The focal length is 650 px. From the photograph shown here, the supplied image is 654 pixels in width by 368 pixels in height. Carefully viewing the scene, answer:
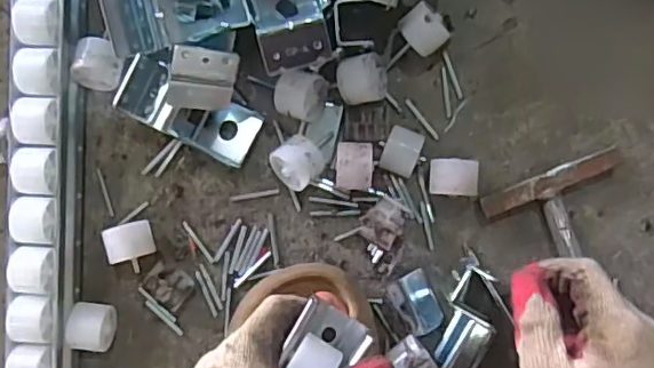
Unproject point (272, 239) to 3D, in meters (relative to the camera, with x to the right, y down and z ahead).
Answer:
(-0.042, 0.042, 0.495)

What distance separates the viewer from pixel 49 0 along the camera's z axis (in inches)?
18.17

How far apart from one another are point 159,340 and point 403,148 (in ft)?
0.781

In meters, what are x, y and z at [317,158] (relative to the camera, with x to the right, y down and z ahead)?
(-0.007, -0.018, 0.460)

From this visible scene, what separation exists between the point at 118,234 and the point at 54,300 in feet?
0.213

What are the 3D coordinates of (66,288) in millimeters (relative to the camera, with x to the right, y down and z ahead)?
(-194, 78, 484)

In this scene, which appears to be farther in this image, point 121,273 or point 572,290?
point 121,273

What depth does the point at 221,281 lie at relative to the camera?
1.630 ft

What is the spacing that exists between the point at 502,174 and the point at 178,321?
27.2cm

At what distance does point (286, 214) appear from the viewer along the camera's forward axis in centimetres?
49.5

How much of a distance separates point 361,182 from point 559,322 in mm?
161

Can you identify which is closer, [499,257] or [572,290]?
[572,290]

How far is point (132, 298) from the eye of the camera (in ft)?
1.643

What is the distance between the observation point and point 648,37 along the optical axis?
48.0cm

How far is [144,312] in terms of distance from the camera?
0.501m

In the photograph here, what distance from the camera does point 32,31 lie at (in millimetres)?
461

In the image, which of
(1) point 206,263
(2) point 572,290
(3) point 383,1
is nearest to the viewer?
(2) point 572,290

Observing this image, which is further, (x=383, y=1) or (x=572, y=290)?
(x=383, y=1)

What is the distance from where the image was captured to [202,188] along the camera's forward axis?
50.0 cm

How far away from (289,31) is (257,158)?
0.117 m

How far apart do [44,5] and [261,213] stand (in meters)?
0.214

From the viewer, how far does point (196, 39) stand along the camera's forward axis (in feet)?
1.460

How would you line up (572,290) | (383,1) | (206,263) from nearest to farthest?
(572,290), (383,1), (206,263)
